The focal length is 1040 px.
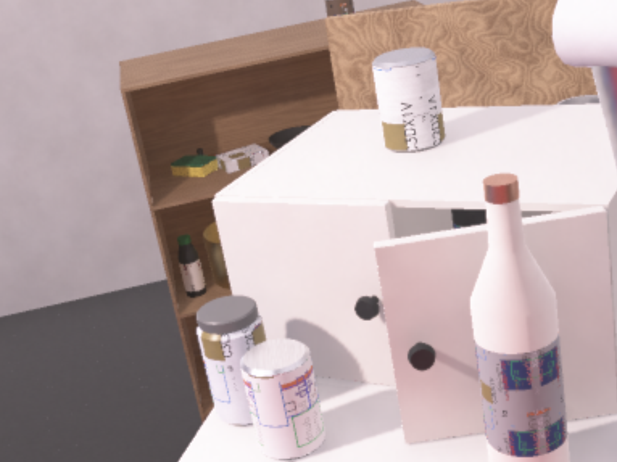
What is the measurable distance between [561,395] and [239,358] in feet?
1.159

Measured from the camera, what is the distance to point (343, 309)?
1.178 m

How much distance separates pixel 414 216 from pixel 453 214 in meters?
0.175

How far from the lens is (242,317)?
3.680 ft

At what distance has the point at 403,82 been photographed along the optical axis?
120.2cm

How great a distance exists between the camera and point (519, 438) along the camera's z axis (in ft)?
3.134

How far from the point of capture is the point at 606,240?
996mm

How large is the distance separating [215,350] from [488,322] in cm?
33.8

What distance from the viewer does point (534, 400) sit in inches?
36.93

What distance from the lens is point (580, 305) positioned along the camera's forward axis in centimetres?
102.1

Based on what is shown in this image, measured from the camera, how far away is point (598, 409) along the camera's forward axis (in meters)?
1.066

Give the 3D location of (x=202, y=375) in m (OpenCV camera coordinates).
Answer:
(-0.260, 0.355, 2.532)

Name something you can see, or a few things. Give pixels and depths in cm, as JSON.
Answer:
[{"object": "can", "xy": [282, 398], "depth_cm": 105.8}, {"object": "jar", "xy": [226, 351], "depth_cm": 112.6}, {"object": "bottle", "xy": [517, 353], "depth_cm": 92.1}]

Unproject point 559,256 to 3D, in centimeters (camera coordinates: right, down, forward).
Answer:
(24.1, 2.5, 100.2)

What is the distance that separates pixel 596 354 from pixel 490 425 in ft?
0.485
